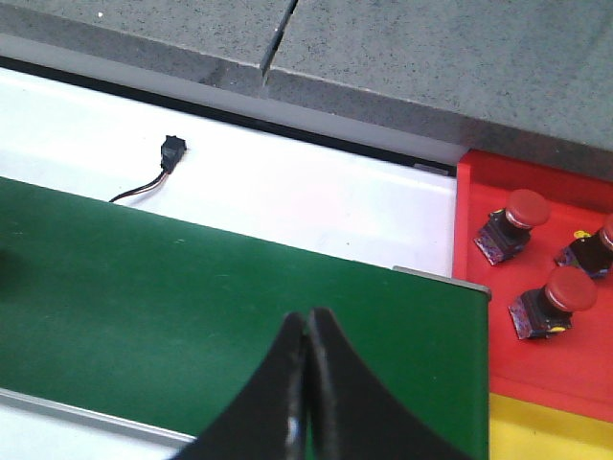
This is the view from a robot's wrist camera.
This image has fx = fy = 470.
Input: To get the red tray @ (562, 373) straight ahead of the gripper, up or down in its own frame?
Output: down
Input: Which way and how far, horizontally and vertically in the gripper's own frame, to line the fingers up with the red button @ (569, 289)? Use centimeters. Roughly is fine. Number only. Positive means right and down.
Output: 20, 11
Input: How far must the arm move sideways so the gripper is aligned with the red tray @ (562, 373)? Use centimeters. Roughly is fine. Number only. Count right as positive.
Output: 22
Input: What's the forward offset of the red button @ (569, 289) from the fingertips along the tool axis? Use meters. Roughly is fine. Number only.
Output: 0.22
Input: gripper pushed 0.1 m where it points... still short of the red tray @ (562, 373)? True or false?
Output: true
